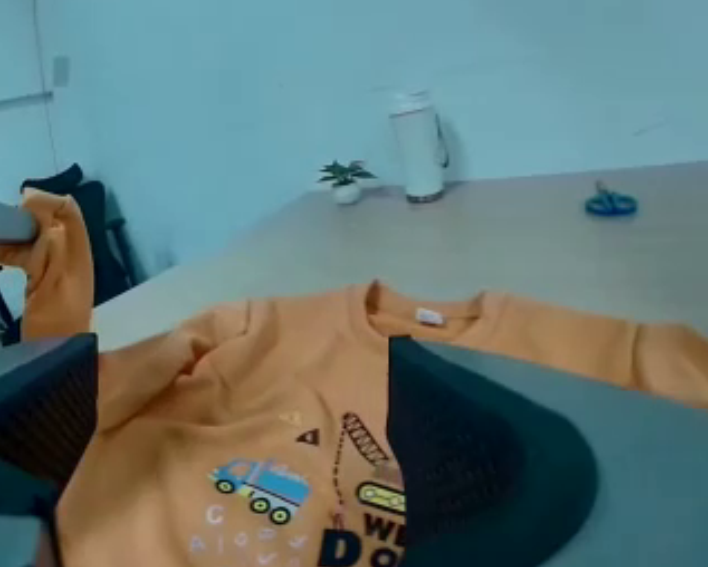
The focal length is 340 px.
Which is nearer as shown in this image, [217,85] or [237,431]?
[237,431]

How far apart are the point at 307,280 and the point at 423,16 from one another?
1.759 feet

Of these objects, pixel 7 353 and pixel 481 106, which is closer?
pixel 7 353

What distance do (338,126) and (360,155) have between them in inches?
3.35

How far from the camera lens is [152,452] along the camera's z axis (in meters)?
0.217

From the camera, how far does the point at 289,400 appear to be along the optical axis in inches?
10.23

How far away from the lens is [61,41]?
980 millimetres

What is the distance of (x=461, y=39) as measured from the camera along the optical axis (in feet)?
1.772

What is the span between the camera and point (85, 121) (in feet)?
3.941

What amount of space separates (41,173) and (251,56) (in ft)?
4.844

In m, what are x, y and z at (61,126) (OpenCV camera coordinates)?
(-1.528, -0.768, 1.205)

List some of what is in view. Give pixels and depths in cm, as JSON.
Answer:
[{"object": "cuff", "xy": [59, 255], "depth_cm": 19.6}]

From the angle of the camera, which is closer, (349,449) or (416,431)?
(416,431)

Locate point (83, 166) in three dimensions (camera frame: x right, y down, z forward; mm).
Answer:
(-1413, -558, 1334)

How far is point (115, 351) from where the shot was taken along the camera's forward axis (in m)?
0.315

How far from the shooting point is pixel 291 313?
350mm

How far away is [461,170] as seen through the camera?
0.685 meters

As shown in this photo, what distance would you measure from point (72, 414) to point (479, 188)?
26.79 inches
